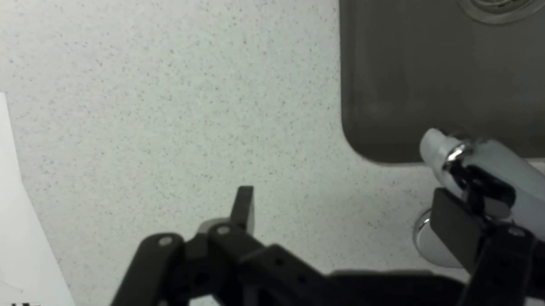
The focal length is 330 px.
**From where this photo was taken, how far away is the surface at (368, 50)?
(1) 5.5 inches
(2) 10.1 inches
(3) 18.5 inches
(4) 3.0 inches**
2

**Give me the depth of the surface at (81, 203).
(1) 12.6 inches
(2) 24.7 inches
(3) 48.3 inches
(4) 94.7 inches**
1

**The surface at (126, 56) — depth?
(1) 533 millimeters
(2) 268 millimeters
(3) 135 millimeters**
2

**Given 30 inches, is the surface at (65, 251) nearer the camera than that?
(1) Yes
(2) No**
1

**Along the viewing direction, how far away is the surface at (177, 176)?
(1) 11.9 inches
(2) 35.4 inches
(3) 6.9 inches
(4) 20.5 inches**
1

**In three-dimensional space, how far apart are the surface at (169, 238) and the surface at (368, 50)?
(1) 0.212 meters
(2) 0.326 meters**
1

